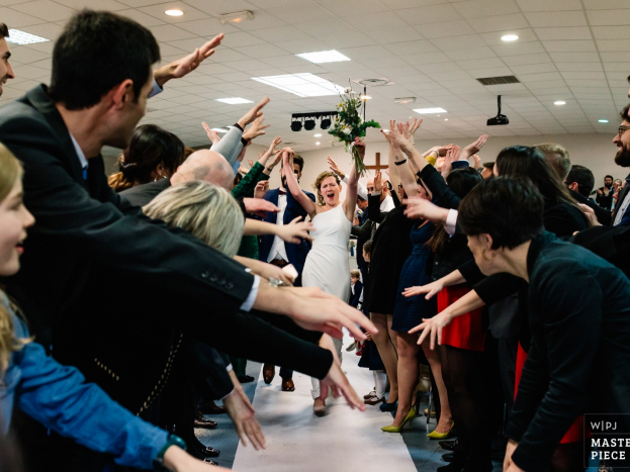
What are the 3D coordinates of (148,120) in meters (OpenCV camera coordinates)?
(-3.95, -2.73, 13.40)

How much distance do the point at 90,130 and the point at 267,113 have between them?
11.7m

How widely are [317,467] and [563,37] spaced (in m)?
6.37

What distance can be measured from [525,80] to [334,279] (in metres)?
6.84

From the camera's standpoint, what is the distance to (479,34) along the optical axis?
7287 millimetres

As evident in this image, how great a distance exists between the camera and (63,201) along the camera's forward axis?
39.5 inches

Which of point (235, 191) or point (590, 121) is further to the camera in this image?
point (590, 121)

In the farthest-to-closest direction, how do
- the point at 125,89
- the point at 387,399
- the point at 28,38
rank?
the point at 28,38, the point at 387,399, the point at 125,89

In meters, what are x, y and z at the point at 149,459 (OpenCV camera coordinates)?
(-0.27, 0.37, 0.93)

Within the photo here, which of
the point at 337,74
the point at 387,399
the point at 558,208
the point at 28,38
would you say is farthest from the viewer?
the point at 337,74

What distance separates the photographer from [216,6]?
6.42 meters

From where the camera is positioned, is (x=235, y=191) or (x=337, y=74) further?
(x=337, y=74)

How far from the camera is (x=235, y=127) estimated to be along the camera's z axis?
2.94 meters

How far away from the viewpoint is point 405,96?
1091 cm

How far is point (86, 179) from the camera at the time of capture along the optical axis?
1.28 meters

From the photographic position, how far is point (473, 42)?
762 cm

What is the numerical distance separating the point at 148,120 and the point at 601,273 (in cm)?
1307

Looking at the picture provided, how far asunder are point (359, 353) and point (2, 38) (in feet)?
13.3

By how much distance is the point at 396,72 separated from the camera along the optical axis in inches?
361

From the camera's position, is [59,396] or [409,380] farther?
[409,380]

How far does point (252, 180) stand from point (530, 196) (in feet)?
7.01

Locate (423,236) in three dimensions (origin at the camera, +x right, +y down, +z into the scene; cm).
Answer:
(68, 0, 360)

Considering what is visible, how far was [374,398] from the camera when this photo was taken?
4379mm
